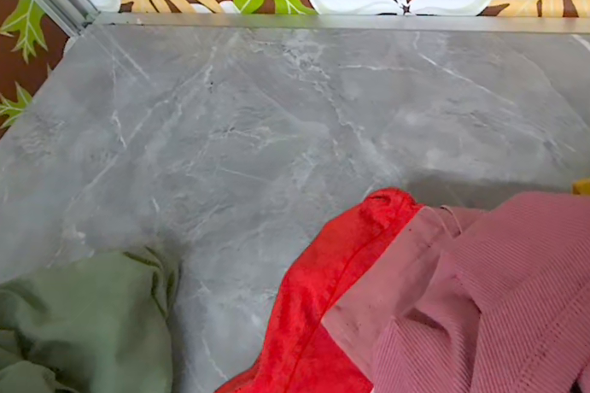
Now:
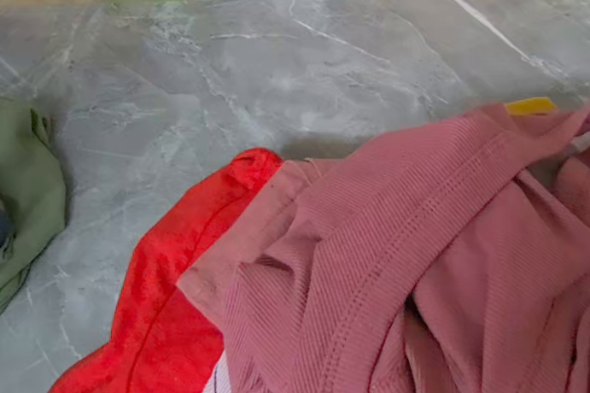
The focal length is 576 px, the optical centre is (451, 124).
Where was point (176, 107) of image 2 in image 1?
[307, 134]
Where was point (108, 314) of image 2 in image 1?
[253, 339]
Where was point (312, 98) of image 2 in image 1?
[438, 135]
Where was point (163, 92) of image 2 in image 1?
[295, 119]
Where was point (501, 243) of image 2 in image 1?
out of view
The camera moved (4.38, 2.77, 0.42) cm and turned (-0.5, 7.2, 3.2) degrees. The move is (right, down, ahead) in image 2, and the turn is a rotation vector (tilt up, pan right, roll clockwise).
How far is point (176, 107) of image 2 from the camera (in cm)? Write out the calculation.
Same point in image 1: (307, 134)
Lens distortion: small
Without the rotation = (307, 134) rotated by (0.5, -7.2, -3.2) degrees = (228, 140)
Shift in x = 228 - 176 = 52 px
Pixels from centre = 228 - 451 = -223 px
Depth = (focal length * move right - pixels from centre * move ahead) / shift = (576 * 4.38 - (-223) * 0.42) / 52 = (2522.88 - (-93.66)) / 52 = 2616.54 / 52 = 50.3 cm
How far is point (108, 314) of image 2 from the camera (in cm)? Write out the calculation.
Same point in image 1: (253, 339)
Lens distortion: small, but non-square pixels can throw off triangulation
Depth by eye ≈ 41.2 cm
